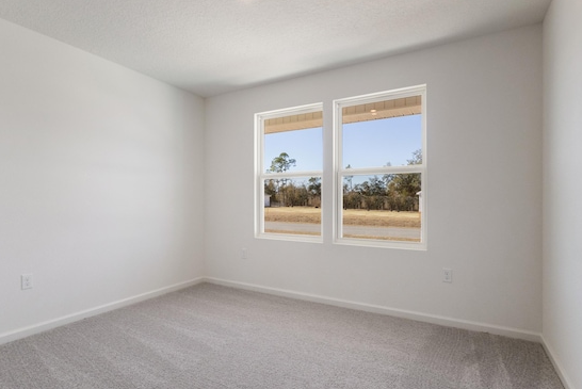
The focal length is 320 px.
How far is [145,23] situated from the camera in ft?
8.28

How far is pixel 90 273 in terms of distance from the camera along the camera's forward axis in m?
3.04

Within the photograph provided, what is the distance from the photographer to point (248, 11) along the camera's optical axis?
7.86 feet

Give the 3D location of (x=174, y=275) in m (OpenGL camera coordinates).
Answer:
(-1.47, -1.01, -3.94)

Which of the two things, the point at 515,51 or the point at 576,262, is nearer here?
the point at 576,262

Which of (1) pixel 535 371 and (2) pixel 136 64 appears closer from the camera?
(1) pixel 535 371

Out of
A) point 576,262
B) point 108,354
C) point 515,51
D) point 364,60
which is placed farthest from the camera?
point 364,60

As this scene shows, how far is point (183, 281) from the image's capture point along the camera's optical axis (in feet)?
13.3

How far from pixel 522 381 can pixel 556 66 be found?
2070 mm

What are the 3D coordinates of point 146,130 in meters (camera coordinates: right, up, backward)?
(-1.68, 0.74, -3.64)

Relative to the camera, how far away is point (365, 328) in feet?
9.30

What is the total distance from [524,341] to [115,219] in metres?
3.86

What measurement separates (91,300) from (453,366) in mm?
3167

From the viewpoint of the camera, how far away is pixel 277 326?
9.40ft

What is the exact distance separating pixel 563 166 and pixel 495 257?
943mm

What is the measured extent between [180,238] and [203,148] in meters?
1.27

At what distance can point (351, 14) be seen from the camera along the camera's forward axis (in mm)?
2457

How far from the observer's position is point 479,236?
280 centimetres

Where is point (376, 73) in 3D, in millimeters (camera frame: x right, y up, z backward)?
(861, 1230, -3274)

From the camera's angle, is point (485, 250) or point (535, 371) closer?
point (535, 371)

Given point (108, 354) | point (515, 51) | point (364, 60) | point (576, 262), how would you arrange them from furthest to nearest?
point (364, 60) → point (515, 51) → point (108, 354) → point (576, 262)

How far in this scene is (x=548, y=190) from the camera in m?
2.43

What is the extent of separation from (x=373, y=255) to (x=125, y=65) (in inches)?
129
